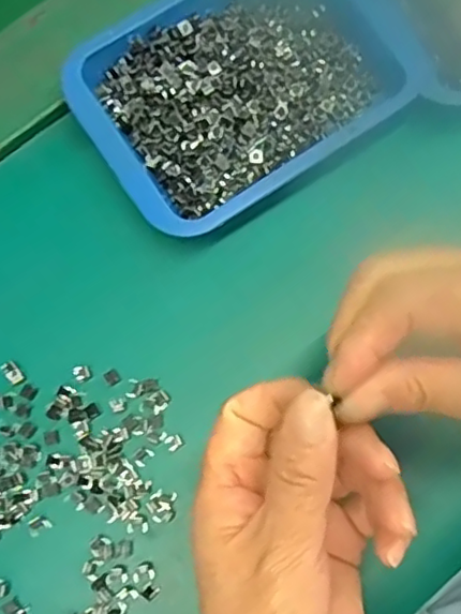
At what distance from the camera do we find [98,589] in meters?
0.30

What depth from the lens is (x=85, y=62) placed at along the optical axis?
35.1cm

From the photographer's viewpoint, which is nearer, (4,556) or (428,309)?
(428,309)

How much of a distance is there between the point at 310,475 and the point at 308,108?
0.20m

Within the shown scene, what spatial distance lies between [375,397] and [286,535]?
0.06m

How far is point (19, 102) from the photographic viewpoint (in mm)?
363

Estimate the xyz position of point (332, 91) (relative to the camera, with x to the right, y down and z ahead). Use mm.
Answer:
(54, -111, 347)

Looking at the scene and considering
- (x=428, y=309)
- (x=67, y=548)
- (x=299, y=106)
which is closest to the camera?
(x=428, y=309)

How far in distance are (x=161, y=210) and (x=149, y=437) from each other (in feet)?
0.35

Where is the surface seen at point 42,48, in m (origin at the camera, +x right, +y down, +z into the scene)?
(-0.097, -0.135, 0.370)

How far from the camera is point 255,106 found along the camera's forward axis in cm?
34.4

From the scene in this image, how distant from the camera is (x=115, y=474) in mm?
310

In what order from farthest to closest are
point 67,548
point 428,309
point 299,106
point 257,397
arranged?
point 299,106, point 67,548, point 257,397, point 428,309

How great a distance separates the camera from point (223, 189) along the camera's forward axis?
341 mm

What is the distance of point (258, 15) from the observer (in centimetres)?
35.9

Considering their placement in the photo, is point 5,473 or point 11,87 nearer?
point 5,473

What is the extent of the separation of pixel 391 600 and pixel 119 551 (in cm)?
12.9

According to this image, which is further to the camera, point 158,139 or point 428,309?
point 158,139

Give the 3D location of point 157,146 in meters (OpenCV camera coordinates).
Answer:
(-0.036, -0.080, 0.345)

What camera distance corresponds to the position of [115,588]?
29.7cm

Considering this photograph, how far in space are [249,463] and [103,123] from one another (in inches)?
7.42

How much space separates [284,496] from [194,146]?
0.633ft

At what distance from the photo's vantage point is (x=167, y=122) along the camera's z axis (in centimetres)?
34.7
